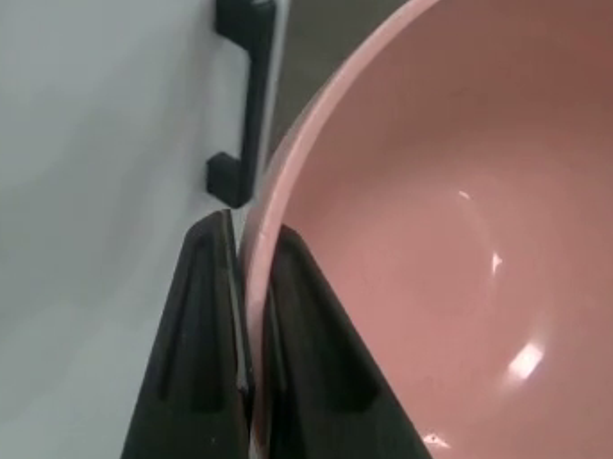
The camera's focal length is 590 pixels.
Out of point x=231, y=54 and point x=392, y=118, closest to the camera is point x=392, y=118.
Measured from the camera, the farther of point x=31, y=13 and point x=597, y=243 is point x=597, y=243.
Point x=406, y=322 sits 0.153 m from the camera.
